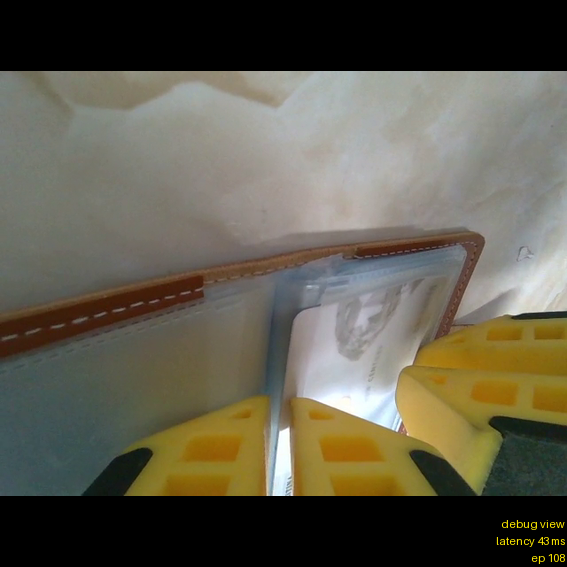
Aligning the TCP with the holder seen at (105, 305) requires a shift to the left.
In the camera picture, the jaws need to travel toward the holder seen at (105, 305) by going up.
